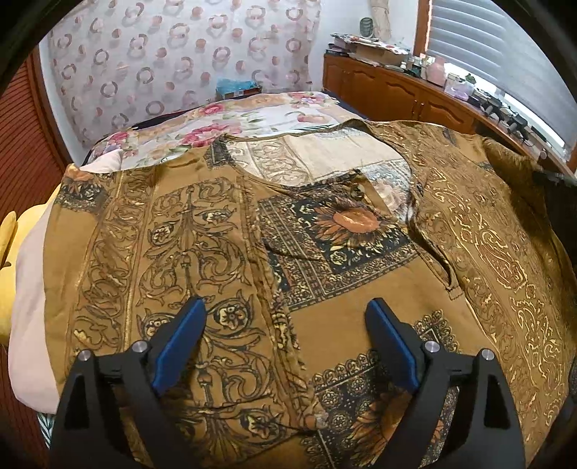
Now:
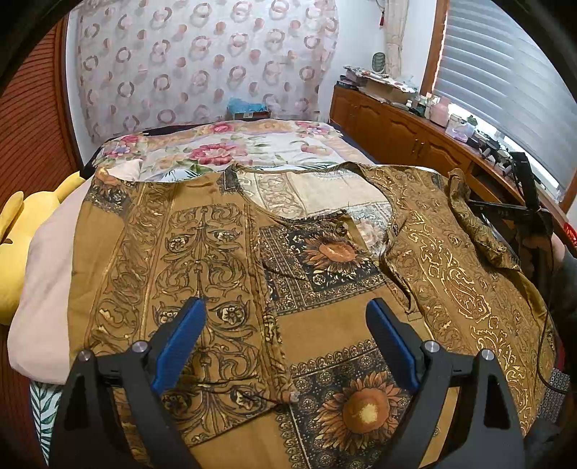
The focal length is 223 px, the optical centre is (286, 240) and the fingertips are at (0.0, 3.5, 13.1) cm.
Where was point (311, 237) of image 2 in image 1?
[322, 205]
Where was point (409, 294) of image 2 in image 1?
[447, 266]
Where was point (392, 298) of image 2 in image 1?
[429, 273]
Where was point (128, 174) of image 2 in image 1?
[105, 166]
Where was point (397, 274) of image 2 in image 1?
[430, 241]
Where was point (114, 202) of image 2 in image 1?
[85, 199]
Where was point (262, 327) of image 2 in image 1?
[272, 330]
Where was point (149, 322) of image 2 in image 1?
[133, 336]
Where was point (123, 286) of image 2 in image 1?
[99, 298]
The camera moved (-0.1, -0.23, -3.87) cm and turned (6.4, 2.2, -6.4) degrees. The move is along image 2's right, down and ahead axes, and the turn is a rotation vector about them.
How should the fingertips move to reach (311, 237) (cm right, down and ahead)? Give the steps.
Match in image 1: (322, 205)
Lens distortion: small
With the camera's turn undone = (322, 205) rotated by (-6.4, -2.2, 6.4) degrees = (315, 234)
Shift in x = 315 - 311 = 4 px, too small to triangulate
Estimated depth ~ 20.1 cm
Right of the camera = (x - centre x) * depth / focal length = (311 - 286) * 20.1 / 223 = 2.3 cm
Down from the camera = (y - centre y) * depth / focal length = (237 - 240) * 20.1 / 223 = -0.3 cm
Offset = (right, down, depth) - fingertips = (2.3, -0.3, 20.1) - (0.0, 3.5, 13.1) = (2.3, -3.8, 7.0) cm
If I closed now, would that point be between the fingertips? no
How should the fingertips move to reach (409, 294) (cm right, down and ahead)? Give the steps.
Match in image 1: (447, 266)
Lens distortion: too large to triangulate
Estimated depth ~ 15.8 cm
Right of the camera ~ 10.0 cm
Down from the camera ~ 4.5 cm
Offset = (right, down, depth) - fingertips = (10.0, 4.5, 15.8) - (0.0, 3.5, 13.1) = (10.0, 1.0, 2.7) cm
If I closed now, would that point be between the fingertips? no
